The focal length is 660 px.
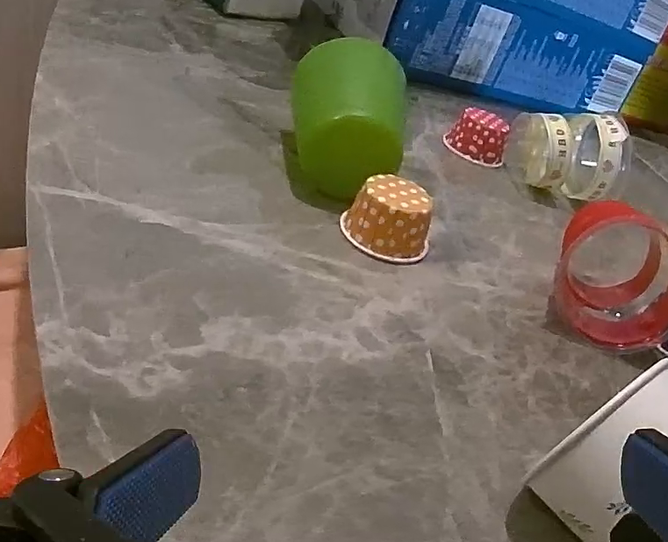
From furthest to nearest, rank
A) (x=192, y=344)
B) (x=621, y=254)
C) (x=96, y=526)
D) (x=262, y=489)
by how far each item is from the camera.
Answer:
(x=621, y=254)
(x=192, y=344)
(x=262, y=489)
(x=96, y=526)

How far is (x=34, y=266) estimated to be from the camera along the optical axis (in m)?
0.254

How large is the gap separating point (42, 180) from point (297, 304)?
14.3 cm

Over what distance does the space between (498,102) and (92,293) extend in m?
0.481

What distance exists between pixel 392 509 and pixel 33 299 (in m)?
0.158

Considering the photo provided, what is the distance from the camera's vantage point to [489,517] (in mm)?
220

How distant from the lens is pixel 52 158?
31.9 cm

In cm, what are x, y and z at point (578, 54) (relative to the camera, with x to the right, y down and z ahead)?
(24.4, -22.2, 61.0)

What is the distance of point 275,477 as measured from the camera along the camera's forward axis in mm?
211

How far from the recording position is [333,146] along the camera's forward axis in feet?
1.154

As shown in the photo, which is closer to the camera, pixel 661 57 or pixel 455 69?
pixel 455 69

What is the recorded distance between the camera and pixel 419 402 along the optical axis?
10.18 inches

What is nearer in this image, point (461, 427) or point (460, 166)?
point (461, 427)

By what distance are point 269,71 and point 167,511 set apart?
16.96 inches

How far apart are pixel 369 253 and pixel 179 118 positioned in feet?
0.506

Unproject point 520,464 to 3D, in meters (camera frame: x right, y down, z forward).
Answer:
(0.073, 0.077, 0.246)

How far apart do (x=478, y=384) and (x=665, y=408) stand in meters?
0.099

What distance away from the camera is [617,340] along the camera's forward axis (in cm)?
32.4

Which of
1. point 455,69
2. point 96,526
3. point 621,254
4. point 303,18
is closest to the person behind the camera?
point 96,526

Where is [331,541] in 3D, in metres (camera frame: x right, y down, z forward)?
(-0.002, 0.086, 0.197)

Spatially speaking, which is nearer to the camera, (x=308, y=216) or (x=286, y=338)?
(x=286, y=338)

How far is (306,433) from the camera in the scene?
0.230 meters

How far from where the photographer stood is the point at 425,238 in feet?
1.122
